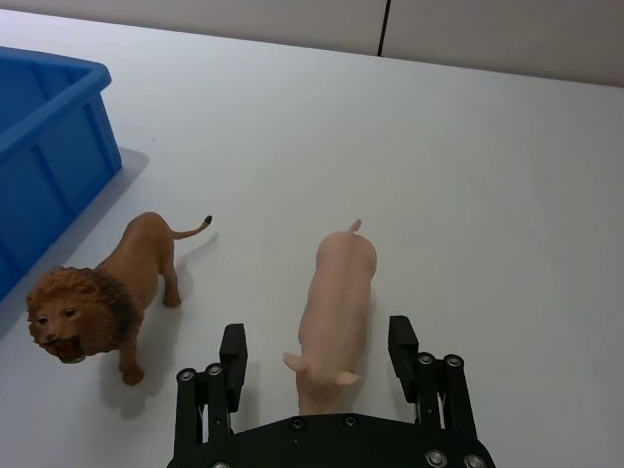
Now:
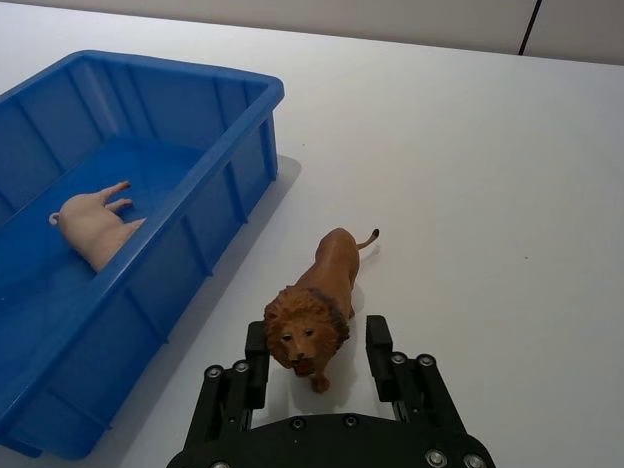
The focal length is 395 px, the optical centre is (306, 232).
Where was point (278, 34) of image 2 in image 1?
[145, 31]
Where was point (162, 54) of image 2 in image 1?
[9, 46]
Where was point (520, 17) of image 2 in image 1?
[374, 21]
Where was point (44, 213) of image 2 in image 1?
out of view
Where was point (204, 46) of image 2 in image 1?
[61, 40]
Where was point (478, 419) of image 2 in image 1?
[294, 393]
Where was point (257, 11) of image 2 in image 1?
[123, 6]
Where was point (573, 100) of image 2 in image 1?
[419, 96]
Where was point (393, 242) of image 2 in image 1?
[235, 233]
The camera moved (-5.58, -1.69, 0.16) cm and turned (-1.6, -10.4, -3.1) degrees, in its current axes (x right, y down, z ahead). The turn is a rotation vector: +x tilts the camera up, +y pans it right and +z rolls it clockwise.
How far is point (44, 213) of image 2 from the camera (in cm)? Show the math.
In image 1: out of view, so can't triangulate
Estimated depth ~ 27.7 cm
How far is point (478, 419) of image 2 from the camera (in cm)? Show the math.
In image 1: (294, 393)
Lens distortion: small
With the camera's turn undone = (294, 393) rotated by (1.6, 10.4, 3.1) degrees = (357, 383)
Parallax in x = 357 - 478 = -121 px
Pixels from centre = 357 - 306 = 51 px
Depth = (focal length * move right - pixels from centre * move ahead) / parallax = (395 * (-5.58) - 51 * 0.16) / (-121) = (-2204.1 - 8.16) / (-121) = -2212.26 / (-121) = 18.3 cm
